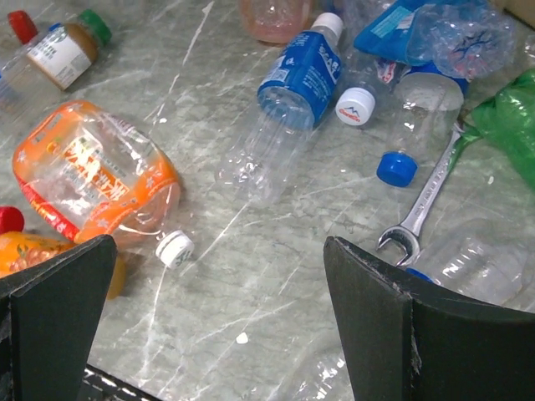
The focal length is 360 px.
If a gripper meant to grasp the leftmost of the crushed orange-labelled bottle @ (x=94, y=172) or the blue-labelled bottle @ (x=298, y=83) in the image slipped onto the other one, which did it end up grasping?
the blue-labelled bottle

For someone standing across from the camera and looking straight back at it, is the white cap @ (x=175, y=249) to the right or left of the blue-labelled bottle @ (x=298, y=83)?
right

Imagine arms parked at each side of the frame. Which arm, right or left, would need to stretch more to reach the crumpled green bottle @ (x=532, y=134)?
left

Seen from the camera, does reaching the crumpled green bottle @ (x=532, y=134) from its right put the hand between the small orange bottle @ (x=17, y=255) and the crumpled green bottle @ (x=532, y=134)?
no

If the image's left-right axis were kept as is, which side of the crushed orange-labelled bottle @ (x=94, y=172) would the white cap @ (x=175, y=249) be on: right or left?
right

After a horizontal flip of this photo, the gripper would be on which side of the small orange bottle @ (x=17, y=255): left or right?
left

